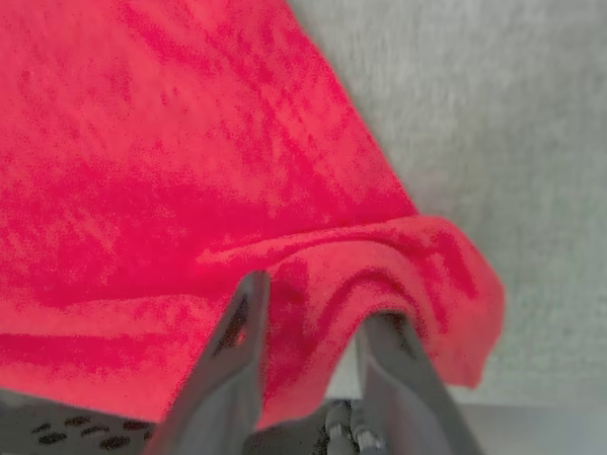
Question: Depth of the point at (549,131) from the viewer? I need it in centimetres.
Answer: About 10.4 cm

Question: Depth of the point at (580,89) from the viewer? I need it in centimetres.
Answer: About 10.2 cm

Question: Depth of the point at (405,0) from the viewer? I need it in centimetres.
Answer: About 10.5 cm

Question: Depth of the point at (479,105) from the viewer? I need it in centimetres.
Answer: About 10.6 cm

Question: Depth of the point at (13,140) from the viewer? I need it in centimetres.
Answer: About 13.8 cm

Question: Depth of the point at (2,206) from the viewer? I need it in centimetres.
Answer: About 13.9 cm

